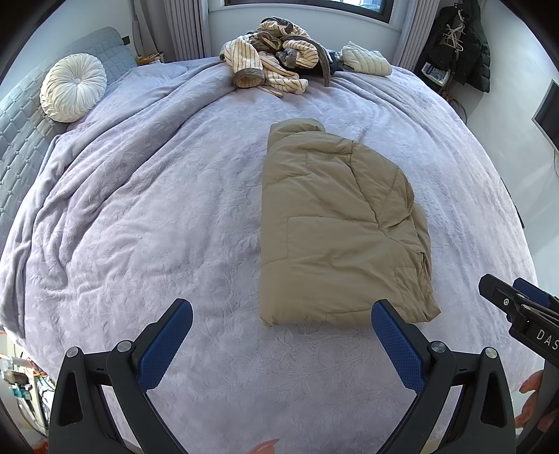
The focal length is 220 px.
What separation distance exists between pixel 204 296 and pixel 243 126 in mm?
472

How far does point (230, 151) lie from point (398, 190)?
39.7 cm

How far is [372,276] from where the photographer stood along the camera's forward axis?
25.7 cm

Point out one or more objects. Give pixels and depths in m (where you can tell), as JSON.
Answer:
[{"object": "striped robe", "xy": [273, 61], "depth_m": 0.645}, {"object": "lilac blanket", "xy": [217, 367], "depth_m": 0.281}, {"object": "round white cushion", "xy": [73, 87]}, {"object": "pale quilted garment", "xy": [365, 59]}, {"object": "bed", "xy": [140, 210], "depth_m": 0.418}, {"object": "grey padded headboard", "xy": [21, 140]}]

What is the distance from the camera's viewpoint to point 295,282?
0.254 meters

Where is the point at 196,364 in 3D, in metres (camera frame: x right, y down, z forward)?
(-0.132, 0.198, 0.280)

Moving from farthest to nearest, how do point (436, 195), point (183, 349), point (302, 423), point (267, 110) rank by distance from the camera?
point (267, 110) > point (436, 195) > point (183, 349) > point (302, 423)

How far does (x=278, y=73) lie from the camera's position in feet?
2.125

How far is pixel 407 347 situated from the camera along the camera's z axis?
0.065 metres

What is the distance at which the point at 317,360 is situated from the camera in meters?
0.289

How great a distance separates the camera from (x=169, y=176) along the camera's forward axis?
469 mm

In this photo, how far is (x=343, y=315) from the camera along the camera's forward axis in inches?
9.54

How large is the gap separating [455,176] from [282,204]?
59.4 centimetres

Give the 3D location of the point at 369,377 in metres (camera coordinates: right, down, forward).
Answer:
(0.141, 0.221, 0.270)

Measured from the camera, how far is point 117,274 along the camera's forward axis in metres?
0.340

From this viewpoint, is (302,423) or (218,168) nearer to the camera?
(302,423)

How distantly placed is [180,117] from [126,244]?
414mm

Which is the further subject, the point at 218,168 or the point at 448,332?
the point at 218,168
